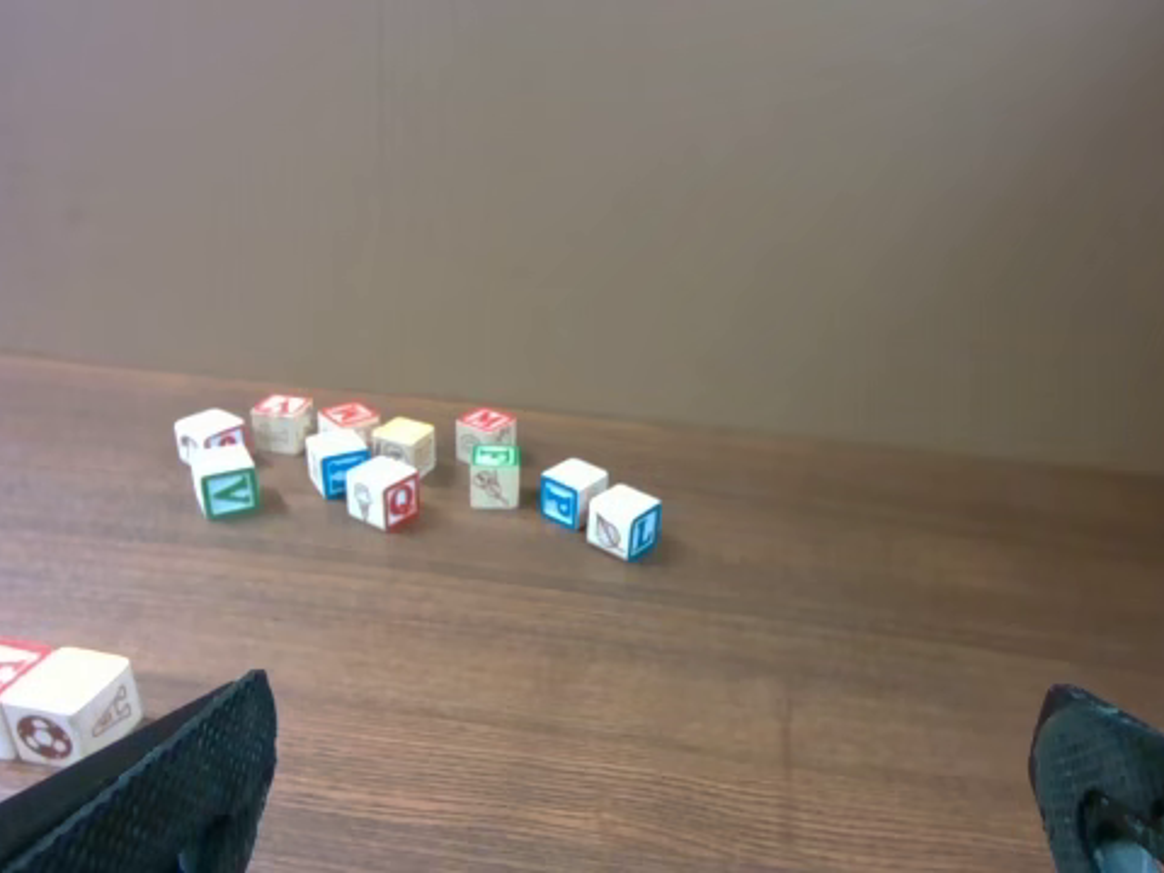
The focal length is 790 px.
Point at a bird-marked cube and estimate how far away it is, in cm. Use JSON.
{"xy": [626, 510], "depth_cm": 45.3}
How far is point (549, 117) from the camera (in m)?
0.543
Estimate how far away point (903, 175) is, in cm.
54.9
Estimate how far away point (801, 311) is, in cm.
59.4
